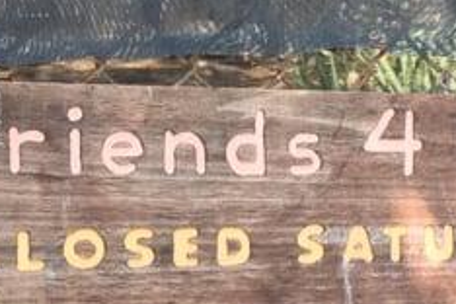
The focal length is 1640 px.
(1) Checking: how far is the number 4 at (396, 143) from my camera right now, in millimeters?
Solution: 1343 mm
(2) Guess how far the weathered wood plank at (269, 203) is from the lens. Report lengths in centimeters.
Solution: 131.0 cm
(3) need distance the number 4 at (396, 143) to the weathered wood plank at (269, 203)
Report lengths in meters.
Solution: 0.120 m
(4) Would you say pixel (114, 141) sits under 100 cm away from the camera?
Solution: no
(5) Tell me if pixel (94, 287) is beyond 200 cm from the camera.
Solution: no
